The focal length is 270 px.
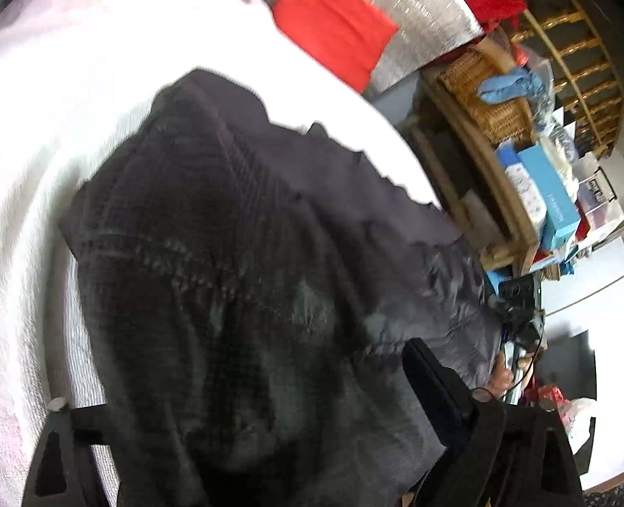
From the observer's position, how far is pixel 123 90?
5.46 inches

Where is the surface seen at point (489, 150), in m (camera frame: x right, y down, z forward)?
(0.525, -0.312, 0.611)

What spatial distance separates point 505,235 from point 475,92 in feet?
1.48

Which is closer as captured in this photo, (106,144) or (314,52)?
(106,144)

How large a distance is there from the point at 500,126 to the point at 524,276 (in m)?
0.61

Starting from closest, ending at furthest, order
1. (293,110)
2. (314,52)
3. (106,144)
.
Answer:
(106,144) → (293,110) → (314,52)

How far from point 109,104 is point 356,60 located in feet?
2.49

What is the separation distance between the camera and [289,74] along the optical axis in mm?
369

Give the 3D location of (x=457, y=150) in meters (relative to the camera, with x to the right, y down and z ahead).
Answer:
(0.641, -0.461, 0.976)

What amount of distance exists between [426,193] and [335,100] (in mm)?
376

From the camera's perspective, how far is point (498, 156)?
0.61 m

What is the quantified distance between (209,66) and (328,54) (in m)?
0.51

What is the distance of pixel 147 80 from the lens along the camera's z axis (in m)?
0.16

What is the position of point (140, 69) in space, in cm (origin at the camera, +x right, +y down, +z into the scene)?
(-15.1, -16.9, 15.6)

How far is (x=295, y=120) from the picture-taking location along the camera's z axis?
301mm

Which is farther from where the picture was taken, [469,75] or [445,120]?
[445,120]

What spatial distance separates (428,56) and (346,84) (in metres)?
0.42

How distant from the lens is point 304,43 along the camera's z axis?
52.9 centimetres

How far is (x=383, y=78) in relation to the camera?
0.86m

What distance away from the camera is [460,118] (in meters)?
0.68

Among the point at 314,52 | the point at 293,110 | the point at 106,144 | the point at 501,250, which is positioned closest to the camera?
the point at 106,144

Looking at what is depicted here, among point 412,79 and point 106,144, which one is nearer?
point 106,144

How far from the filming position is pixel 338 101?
0.47 m
